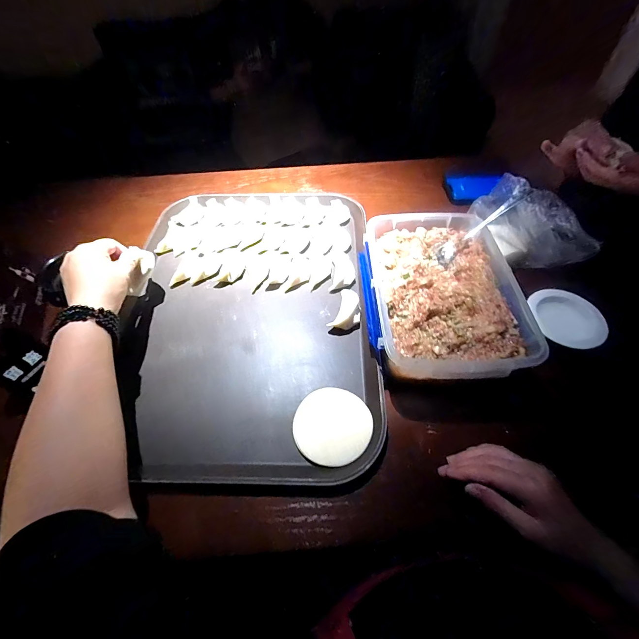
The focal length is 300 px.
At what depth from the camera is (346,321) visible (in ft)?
1.394

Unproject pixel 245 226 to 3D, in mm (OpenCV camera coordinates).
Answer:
(-135, -169, 552)

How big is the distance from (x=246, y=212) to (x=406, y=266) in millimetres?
328

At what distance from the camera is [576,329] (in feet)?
1.299

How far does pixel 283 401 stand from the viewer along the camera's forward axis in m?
0.375

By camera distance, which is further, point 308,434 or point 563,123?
point 563,123

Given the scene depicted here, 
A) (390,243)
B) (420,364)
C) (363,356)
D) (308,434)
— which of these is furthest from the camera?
(390,243)

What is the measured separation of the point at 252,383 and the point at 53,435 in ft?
0.633

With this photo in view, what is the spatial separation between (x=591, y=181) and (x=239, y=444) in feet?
2.026

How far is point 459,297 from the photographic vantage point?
36.9 centimetres

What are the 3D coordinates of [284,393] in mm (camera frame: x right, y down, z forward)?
(-45, 93, 381)

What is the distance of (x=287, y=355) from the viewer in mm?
410

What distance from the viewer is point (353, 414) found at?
1.174 ft

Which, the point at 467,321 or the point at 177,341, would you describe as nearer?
the point at 467,321

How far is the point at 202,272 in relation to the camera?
0.476 m

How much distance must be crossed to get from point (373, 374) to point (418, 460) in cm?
10.6

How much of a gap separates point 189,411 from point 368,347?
0.772 ft

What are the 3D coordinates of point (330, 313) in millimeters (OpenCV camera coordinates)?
(16, -9, 443)

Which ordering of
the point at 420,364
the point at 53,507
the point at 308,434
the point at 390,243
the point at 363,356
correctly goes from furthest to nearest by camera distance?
the point at 390,243, the point at 363,356, the point at 308,434, the point at 420,364, the point at 53,507

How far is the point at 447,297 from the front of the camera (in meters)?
0.372

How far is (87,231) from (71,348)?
393 millimetres

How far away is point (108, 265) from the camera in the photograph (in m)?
0.349
